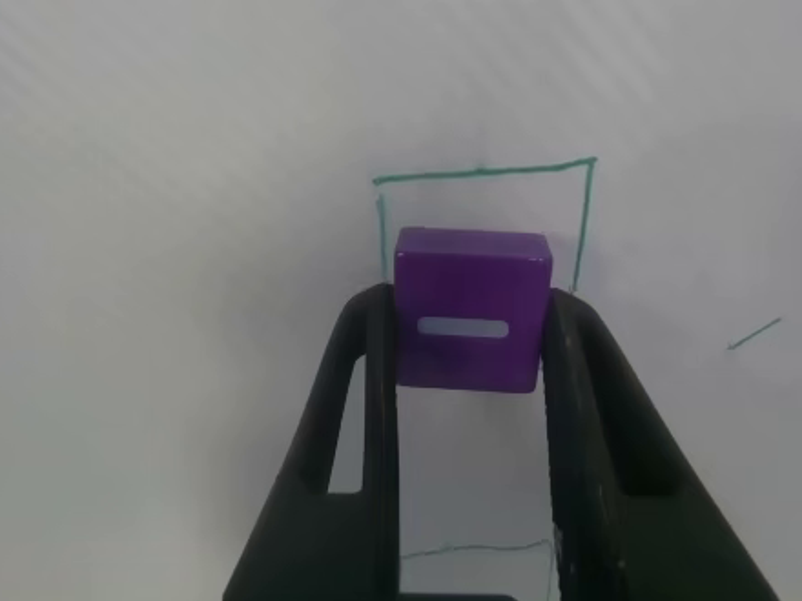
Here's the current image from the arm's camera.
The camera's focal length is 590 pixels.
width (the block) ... 3 cm.
